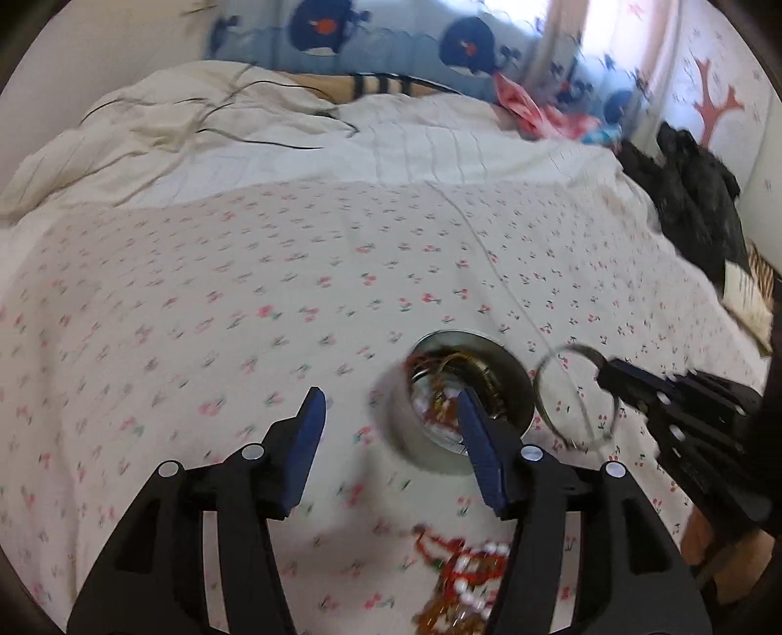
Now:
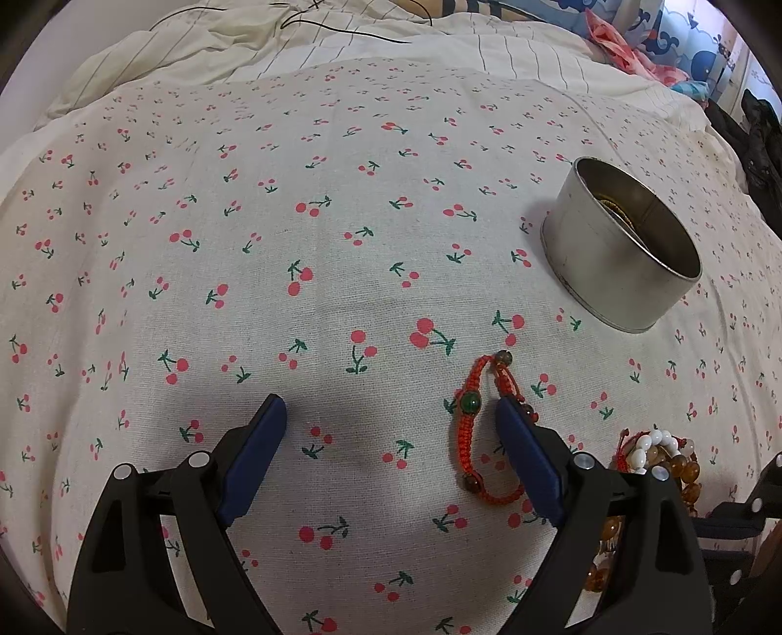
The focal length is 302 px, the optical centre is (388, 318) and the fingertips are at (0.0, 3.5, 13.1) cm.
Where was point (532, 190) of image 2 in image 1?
[388, 355]
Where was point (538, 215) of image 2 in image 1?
[389, 383]
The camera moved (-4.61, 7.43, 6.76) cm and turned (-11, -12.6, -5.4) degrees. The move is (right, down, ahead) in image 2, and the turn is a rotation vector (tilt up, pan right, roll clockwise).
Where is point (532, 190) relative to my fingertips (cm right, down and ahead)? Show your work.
Same point in image 1: (388, 355)
Lens distortion: too large to triangulate
Depth by eye ≈ 17.9 cm
Right of the camera ≈ 10.0 cm
Down from the camera ≈ -8.9 cm
From the fingertips = (right, down, depth) − fingertips = (10.0, -8.9, 17.9) − (0.0, 3.5, 13.1) = (10.0, -12.4, 4.8) cm
Would the fingertips close on that exact spot? no
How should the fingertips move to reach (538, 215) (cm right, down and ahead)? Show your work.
Same point in image 1: (389, 383)
Lens distortion: too large to triangulate
Depth by eye ≈ 16.7 cm
Right of the camera ≈ 9.6 cm
Down from the camera ≈ -6.6 cm
From the fingertips = (right, down, depth) − fingertips = (9.6, -6.6, 16.7) − (0.0, 3.5, 13.1) = (9.6, -10.1, 3.6) cm
Would the fingertips close on that exact spot? no
